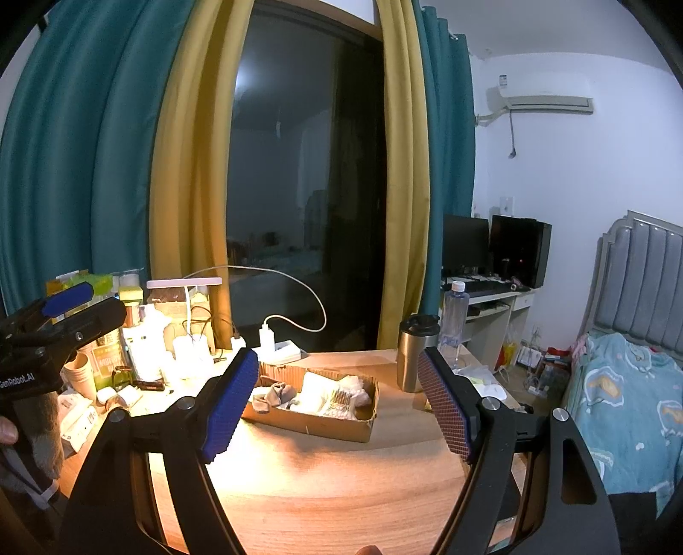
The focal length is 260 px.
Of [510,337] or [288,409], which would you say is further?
[510,337]

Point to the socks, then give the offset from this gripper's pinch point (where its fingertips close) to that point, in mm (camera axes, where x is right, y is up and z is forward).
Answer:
(273, 394), offset (-115, -169, 300)

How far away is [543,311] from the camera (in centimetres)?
156.5

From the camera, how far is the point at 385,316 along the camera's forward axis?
113.7cm

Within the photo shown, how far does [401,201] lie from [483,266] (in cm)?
99.6

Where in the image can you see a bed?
(631, 405)

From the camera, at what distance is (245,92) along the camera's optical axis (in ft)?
2.723

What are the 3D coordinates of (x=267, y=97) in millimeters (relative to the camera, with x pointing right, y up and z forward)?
(-295, 776, 897)

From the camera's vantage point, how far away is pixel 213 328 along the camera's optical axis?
734mm

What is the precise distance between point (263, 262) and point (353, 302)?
476mm

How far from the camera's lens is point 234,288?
37.51 inches

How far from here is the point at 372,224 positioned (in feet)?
4.119

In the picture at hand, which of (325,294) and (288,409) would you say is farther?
(325,294)

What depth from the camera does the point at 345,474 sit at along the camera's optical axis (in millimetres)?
336

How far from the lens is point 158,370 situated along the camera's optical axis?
0.502 m

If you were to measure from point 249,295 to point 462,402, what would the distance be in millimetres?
1003

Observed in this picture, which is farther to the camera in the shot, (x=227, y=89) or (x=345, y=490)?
(x=227, y=89)

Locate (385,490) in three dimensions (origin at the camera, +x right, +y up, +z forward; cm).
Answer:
(7.3, -32.0, 29.9)

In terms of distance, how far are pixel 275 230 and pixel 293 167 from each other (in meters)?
0.288
